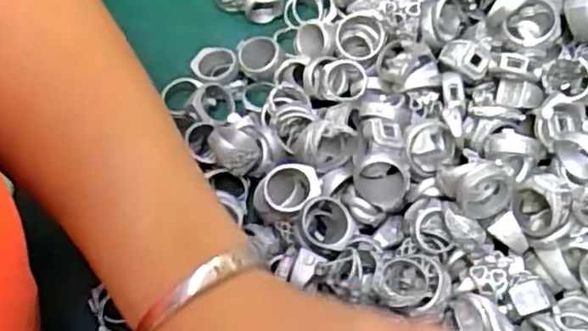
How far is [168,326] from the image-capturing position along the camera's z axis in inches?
8.90

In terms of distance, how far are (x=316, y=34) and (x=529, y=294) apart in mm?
172

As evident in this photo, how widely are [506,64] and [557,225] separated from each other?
0.078m

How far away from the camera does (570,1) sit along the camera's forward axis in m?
0.331

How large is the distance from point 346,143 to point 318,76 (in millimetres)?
43

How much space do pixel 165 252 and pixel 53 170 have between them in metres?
0.051

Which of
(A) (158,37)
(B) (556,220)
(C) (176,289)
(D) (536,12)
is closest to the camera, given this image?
(C) (176,289)

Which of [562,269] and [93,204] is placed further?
[562,269]

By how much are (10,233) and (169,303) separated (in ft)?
0.185

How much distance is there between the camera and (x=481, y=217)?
30.6cm

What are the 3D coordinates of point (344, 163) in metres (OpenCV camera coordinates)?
(0.024, -0.001, 0.323)

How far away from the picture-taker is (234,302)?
0.730 ft

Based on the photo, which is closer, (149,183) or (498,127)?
(149,183)

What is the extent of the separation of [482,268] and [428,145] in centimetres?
6.0

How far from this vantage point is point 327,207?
0.316 metres

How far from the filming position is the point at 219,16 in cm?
39.7

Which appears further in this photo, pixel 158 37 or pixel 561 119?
pixel 158 37

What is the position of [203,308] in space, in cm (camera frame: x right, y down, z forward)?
(-3.0, 4.8, 22.3)

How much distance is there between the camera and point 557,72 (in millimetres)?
327

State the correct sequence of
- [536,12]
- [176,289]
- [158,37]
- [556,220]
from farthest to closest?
1. [158,37]
2. [536,12]
3. [556,220]
4. [176,289]

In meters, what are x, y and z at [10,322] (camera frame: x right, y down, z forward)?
(-0.092, 0.051, 0.215)

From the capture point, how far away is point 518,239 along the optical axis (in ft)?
0.995

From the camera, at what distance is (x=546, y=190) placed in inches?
11.65
